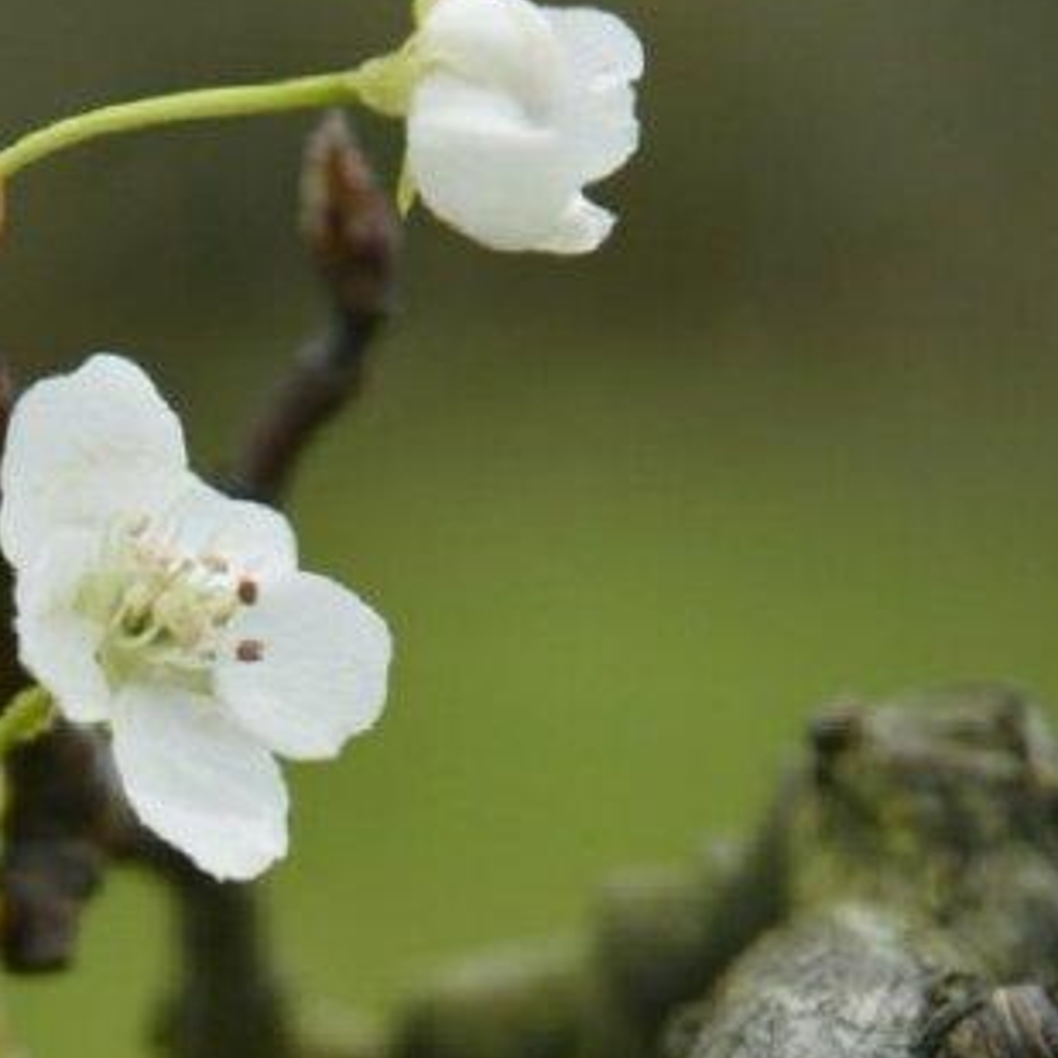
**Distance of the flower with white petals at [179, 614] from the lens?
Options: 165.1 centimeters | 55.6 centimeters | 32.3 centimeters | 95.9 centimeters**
32.3 centimeters

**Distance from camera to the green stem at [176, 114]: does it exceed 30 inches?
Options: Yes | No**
No

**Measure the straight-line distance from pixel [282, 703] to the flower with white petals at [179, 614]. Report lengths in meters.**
0.011 meters

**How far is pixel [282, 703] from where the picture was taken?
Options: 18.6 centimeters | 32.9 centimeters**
32.9 centimeters

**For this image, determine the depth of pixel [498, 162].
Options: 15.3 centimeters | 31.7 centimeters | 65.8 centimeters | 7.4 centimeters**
31.7 centimeters

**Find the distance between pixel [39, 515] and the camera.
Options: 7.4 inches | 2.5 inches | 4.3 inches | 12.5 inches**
12.5 inches

